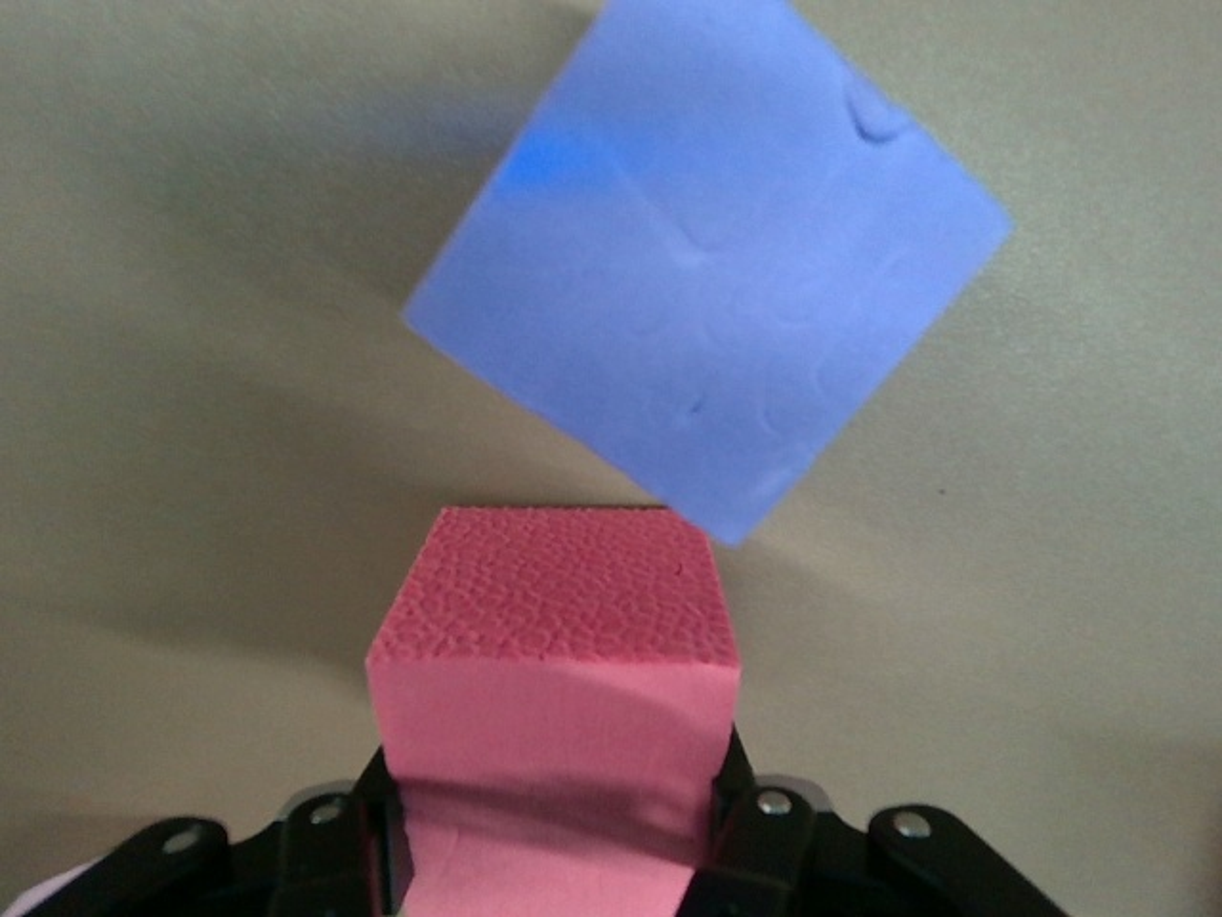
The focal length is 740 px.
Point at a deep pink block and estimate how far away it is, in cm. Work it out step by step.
Position in the image: (554, 660)
Opposite edges: (375, 712), (732, 712)
Apparent span = 732 - 375 = 357 px
True span: about 5.5 cm
Distance from the camera = focal length * true span / apparent span = 740 * 5.5 / 357 = 11.4 cm
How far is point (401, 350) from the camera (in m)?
0.158
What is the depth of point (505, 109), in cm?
14.2
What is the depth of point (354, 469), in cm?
16.7
